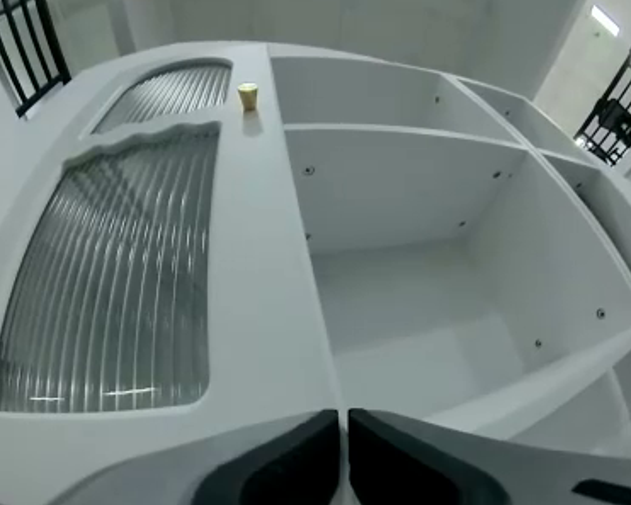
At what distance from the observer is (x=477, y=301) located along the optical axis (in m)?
0.43

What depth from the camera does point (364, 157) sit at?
0.32 metres

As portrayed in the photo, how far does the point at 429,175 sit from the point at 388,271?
0.612 feet

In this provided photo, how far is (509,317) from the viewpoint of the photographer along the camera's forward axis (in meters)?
0.40

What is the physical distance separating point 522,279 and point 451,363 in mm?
200

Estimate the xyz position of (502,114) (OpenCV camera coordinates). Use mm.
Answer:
(524, -417, 597)

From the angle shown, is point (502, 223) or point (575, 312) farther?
point (502, 223)

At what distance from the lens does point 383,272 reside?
46.2 centimetres

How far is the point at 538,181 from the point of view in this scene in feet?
1.06

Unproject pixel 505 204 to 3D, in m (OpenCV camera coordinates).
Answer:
(0.342, -0.096, 0.396)

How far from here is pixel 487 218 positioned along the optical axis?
447 millimetres

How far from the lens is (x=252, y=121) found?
229mm

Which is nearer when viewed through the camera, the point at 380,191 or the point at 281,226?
the point at 281,226

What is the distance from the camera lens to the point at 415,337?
0.39m

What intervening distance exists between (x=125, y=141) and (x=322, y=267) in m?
0.34

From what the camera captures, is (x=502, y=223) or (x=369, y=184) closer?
(x=369, y=184)

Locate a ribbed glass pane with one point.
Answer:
(111,278)

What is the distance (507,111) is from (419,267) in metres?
0.57
